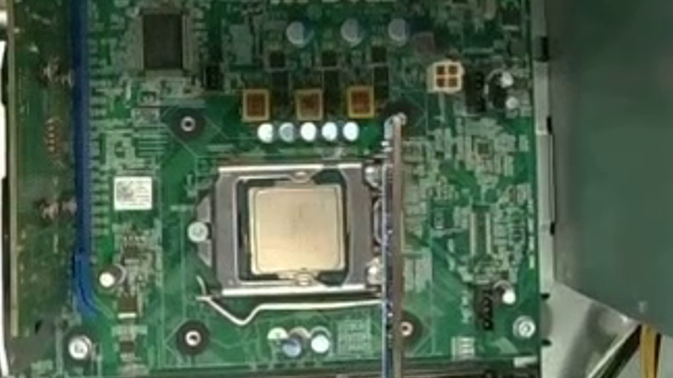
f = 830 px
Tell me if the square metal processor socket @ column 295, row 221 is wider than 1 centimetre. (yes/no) yes
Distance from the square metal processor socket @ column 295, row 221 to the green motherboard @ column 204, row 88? about 5.6 centimetres
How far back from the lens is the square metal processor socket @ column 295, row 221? about 28.7 centimetres
